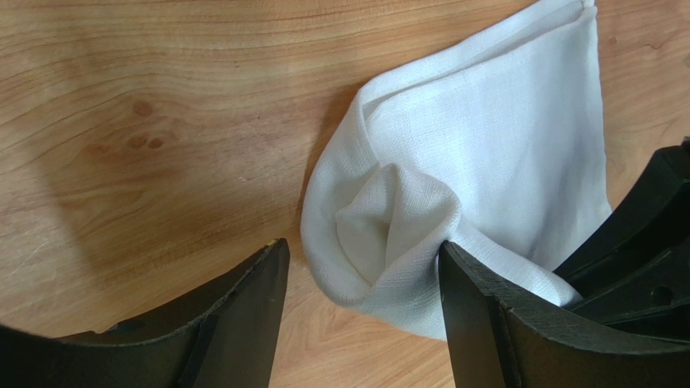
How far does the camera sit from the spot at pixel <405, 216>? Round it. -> 15 cm
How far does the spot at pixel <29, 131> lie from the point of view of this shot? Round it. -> 12 cm
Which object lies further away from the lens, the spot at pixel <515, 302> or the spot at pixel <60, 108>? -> the spot at pixel <60, 108>
